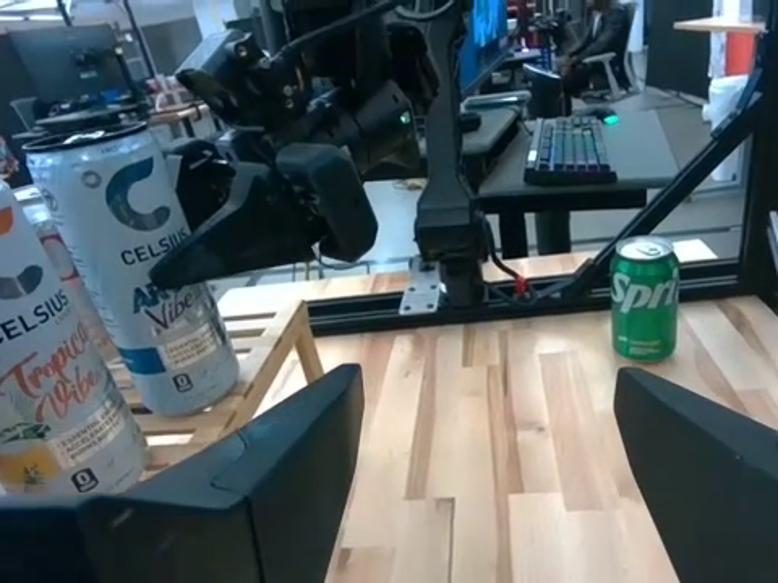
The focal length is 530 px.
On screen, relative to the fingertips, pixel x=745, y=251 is higher.
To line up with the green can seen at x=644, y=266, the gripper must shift right.
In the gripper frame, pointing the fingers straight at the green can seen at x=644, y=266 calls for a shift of 18 cm to the right and 9 cm down.
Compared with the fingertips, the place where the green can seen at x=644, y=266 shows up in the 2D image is higher.
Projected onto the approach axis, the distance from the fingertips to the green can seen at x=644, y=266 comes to 39 cm.
